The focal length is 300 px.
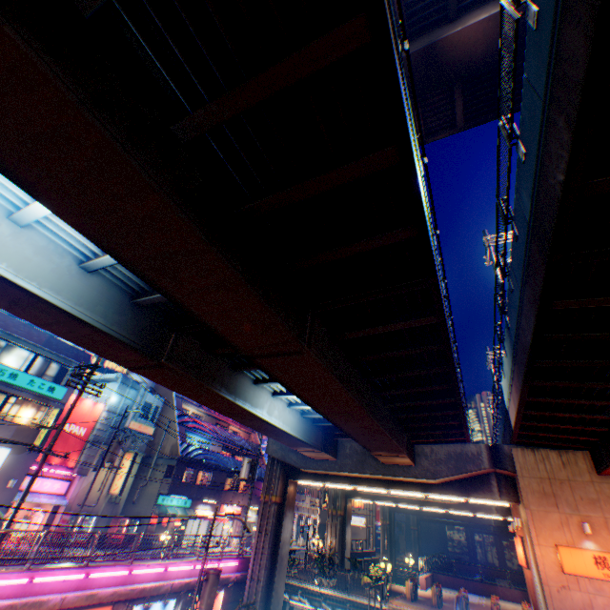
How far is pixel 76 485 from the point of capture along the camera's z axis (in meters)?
24.4

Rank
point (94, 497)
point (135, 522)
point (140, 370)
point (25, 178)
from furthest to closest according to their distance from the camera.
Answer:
point (135, 522) > point (94, 497) > point (140, 370) > point (25, 178)

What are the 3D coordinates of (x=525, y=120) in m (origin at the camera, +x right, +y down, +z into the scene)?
(4.54, -3.79, 6.27)

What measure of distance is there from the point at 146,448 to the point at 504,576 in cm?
5364

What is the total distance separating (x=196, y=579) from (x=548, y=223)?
2450cm

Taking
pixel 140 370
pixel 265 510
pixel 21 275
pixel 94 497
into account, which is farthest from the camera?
pixel 94 497

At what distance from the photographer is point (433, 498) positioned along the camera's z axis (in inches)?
1168

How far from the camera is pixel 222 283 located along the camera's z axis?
242 inches

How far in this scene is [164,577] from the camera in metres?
17.0

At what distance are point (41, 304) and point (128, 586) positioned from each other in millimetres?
15467

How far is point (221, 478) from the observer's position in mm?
36188

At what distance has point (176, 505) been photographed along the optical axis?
98.5 ft

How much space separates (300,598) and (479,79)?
35.7 meters

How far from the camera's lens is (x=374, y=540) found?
57.6m

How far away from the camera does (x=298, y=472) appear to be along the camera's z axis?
24156 mm

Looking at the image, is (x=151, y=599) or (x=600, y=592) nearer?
(x=600, y=592)

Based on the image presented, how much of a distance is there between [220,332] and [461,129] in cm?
1941

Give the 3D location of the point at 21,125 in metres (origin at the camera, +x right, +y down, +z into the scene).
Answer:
(-3.61, -2.28, 3.88)

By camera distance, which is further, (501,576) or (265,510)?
(501,576)

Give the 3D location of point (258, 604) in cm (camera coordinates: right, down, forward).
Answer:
(-300, 1944, 1978)

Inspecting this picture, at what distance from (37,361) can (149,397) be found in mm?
10923

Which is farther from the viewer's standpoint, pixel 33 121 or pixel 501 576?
pixel 501 576

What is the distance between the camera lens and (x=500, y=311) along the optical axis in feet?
40.3
